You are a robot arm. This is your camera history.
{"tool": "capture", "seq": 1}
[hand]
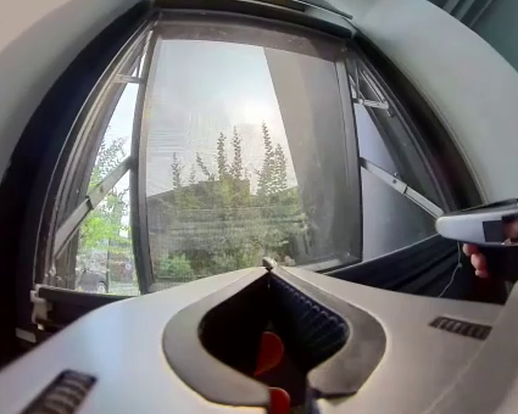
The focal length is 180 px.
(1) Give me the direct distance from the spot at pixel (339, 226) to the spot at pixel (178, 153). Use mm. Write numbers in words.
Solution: Five hundred seventy-three millimetres.
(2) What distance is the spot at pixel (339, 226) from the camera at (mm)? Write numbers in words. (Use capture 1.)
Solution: Six hundred twenty-six millimetres.
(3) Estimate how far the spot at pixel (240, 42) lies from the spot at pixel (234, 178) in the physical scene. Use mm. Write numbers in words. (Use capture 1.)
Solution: Four hundred fifty-nine millimetres.
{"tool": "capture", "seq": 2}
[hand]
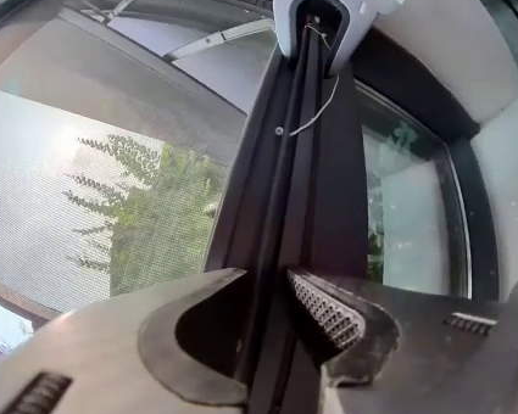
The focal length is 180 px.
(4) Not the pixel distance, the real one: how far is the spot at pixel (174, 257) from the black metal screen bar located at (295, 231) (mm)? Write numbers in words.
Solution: Three hundred ninety-eight millimetres.
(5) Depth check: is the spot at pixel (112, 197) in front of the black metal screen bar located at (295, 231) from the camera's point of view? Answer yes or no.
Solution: No.
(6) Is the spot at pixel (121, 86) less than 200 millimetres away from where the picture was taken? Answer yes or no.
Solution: No.
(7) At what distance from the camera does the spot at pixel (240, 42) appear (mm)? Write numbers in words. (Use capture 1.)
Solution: Four hundred fifty-six millimetres.
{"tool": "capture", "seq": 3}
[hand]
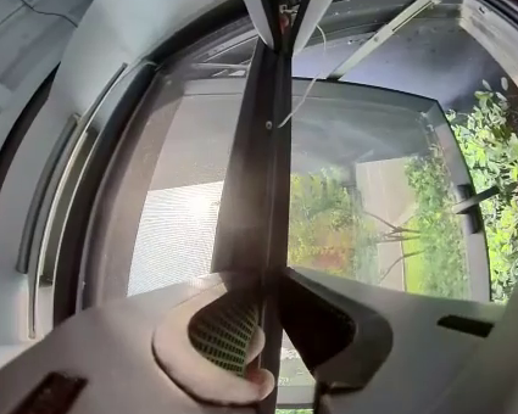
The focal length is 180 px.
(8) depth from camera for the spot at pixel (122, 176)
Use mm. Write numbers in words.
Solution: Three hundred twenty-six millimetres.
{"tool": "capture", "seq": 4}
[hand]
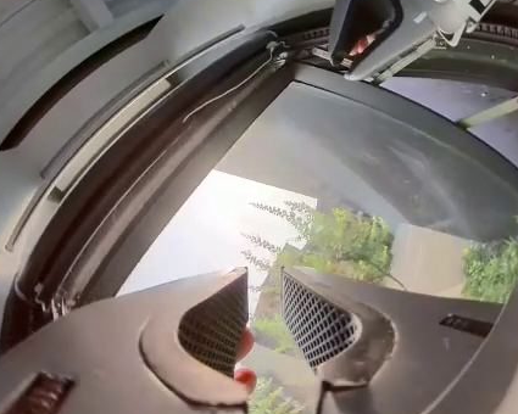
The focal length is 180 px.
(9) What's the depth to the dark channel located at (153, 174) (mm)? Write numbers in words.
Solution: Two hundred forty-seven millimetres.
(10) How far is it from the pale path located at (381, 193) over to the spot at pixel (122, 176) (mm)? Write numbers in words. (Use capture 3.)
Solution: Five hundred thirty-four millimetres.
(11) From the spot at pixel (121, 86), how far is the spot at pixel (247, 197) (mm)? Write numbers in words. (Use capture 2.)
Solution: Five hundred twenty-eight millimetres.
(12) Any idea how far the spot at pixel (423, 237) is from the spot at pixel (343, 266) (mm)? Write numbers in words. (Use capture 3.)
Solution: One hundred ninety-six millimetres.
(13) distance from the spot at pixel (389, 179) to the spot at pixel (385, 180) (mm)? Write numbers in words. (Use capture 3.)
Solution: Twelve millimetres.
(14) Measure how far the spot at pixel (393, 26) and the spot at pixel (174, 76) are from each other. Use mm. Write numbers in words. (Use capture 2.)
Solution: Five hundred seventy-six millimetres.
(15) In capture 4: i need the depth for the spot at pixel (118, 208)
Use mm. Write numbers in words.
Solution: Two hundred twenty-six millimetres.
